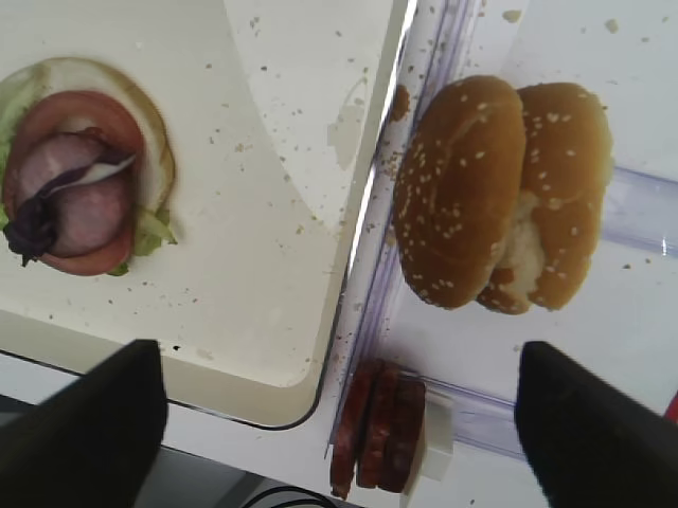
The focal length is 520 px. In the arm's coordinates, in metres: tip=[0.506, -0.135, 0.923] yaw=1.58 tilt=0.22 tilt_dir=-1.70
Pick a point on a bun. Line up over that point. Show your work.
Bun: at (458, 184)
Spot straight below the gripper: (389, 248)
Error right in the image ≈ 0.023 m
Error up in the image ≈ 0.032 m
Image right, in the arm's axes = (cos(yaw), sin(yaw)) = (cos(1.58), sin(1.58)) = (-0.009, 1.000)
Image up, in the arm's axes = (-sin(yaw), cos(yaw)) = (-1.000, -0.009)
Move = error right · image right + error up · image up = 0.023 · (-0.009, 1.000) + 0.032 · (-1.000, -0.009) = (-0.032, 0.023) m
Target = tip + move = (0.506, -0.135) + (-0.032, 0.023) = (0.474, -0.112) m
Length of the move = √((-0.032)² + 0.023²) = 0.039 m
Lined up before moving (within 0.02 m)? 0.039 ≥ 0.02, so no
